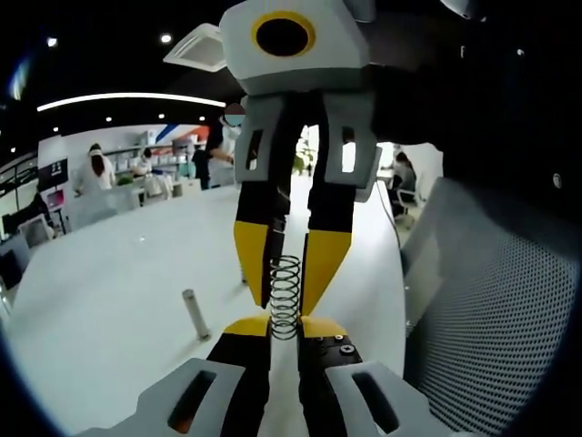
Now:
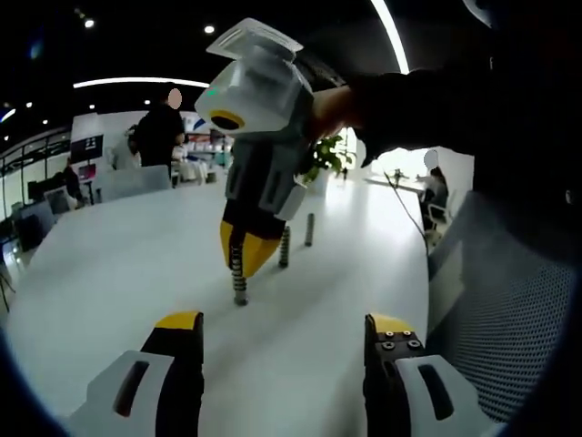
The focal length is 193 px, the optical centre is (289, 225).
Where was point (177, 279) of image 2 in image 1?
[144, 309]
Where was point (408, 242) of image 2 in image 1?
[379, 234]
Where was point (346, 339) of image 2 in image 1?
hidden
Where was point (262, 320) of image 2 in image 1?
hidden
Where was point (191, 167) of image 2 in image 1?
[156, 181]
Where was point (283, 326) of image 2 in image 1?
hidden
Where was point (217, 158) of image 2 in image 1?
[182, 169]
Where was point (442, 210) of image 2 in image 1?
[412, 194]
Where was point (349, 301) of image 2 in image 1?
[319, 312]
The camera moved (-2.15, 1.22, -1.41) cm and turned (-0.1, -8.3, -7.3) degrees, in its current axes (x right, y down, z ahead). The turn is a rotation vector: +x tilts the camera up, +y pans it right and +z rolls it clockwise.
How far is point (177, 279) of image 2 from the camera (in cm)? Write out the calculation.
Same point in image 1: (144, 309)
Lens distortion: too large to triangulate
Depth by eye ≈ 21.6 cm
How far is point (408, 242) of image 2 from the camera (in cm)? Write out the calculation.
Same point in image 1: (379, 234)
Lens distortion: too large to triangulate
Depth by eye ≈ 38.8 cm
